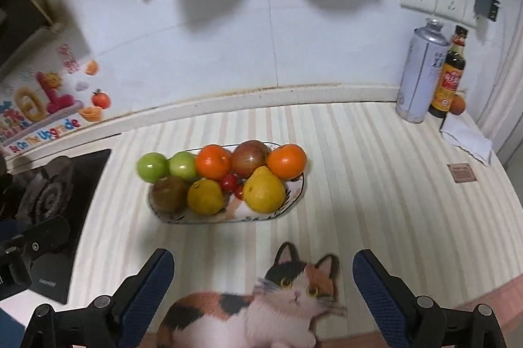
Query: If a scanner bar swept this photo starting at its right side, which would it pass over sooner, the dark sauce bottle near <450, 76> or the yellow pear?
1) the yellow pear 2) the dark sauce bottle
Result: 2
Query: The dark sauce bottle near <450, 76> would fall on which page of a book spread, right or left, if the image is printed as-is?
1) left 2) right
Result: 2
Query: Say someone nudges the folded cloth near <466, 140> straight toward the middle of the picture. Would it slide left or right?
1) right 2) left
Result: 2
